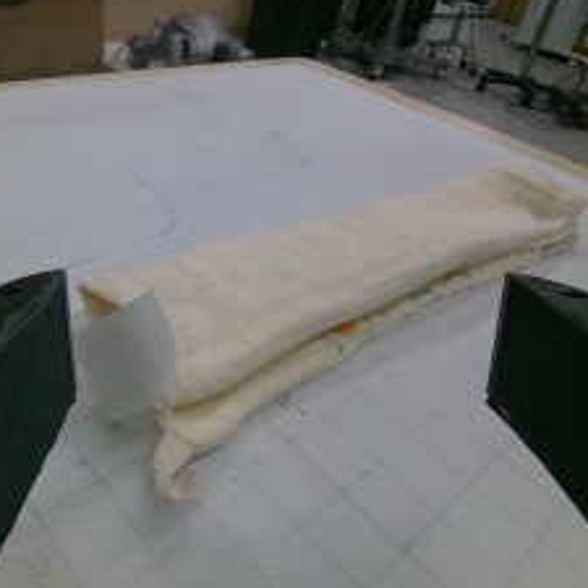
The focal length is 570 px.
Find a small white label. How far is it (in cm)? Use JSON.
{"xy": [124, 351], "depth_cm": 16.7}
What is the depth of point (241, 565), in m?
0.154
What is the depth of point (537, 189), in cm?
34.7
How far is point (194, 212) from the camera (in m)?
0.312
